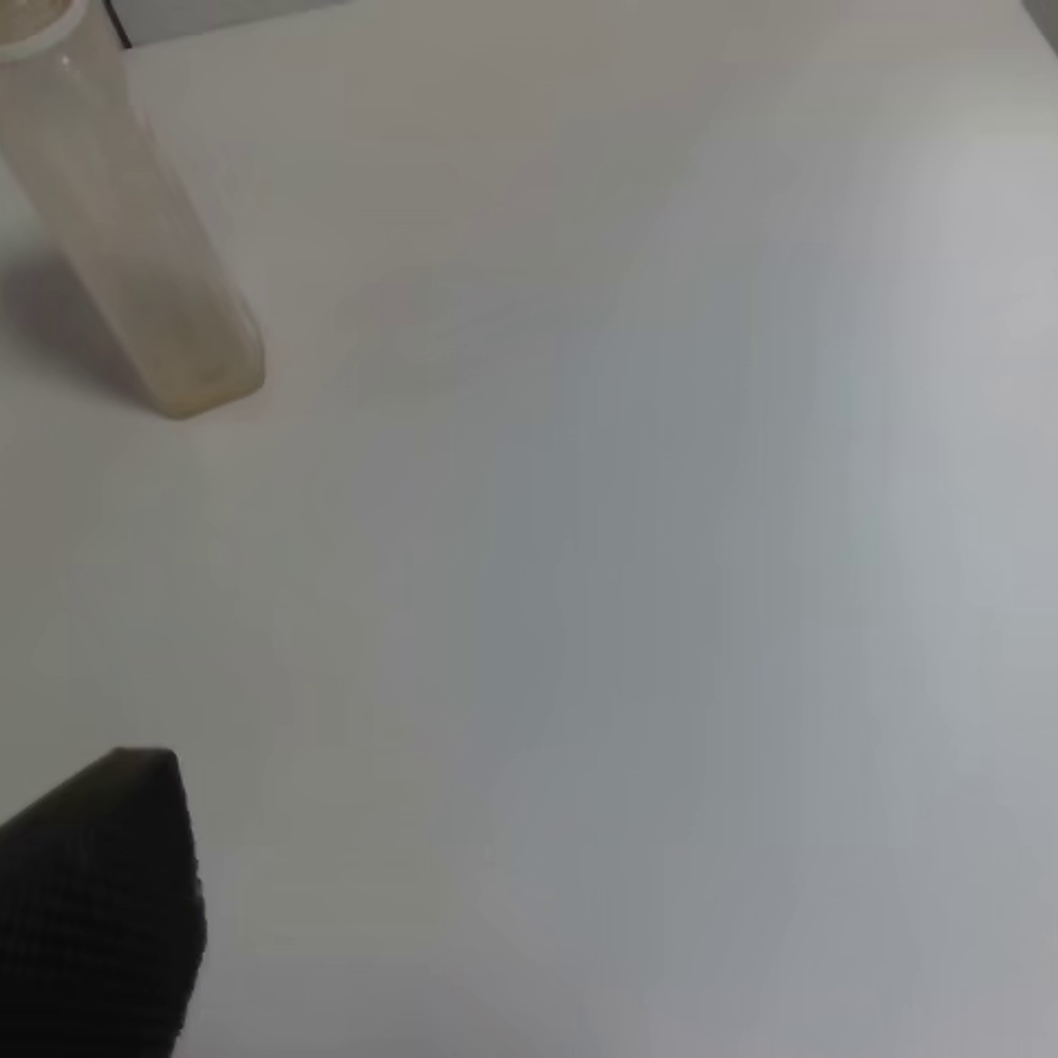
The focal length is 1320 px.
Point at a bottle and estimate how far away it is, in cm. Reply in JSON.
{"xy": [128, 232], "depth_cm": 43.0}
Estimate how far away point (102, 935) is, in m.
0.101
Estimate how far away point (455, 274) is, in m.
0.519
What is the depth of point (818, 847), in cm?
35.7
